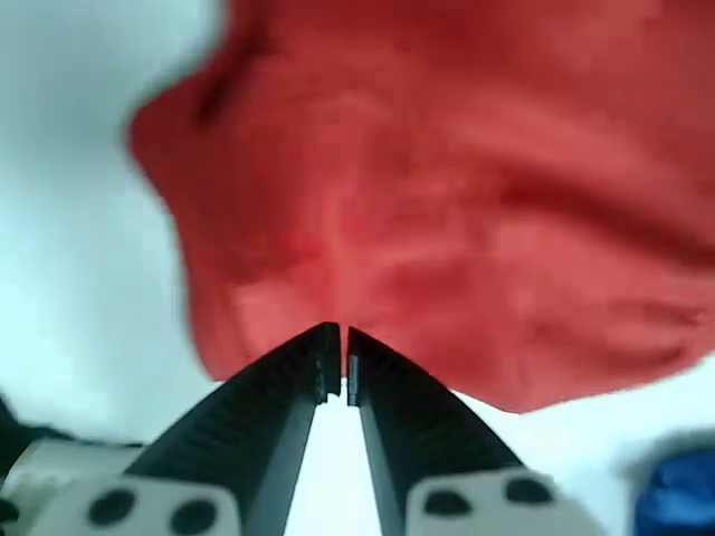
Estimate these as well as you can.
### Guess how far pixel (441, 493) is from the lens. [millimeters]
77

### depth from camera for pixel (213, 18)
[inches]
5.5

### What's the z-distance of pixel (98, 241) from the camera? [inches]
6.9

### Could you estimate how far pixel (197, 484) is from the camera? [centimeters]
8.0

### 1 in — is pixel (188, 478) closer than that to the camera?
No.

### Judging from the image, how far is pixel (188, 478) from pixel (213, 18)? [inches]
4.7

